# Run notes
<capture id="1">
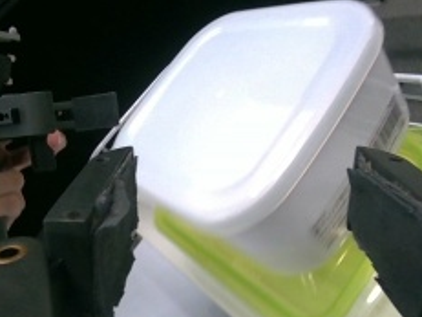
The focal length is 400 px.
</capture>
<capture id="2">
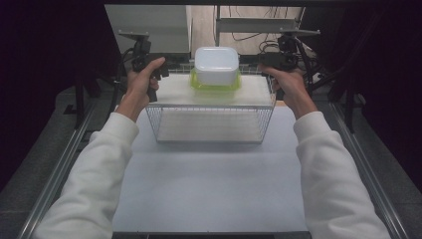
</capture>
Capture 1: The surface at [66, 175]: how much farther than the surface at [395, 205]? 1064 millimeters.
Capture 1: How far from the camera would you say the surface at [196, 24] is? 1291 millimeters.
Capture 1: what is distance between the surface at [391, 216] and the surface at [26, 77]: 1145 millimeters.
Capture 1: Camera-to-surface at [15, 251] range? 69 millimeters.
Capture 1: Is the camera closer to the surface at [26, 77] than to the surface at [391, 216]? No.
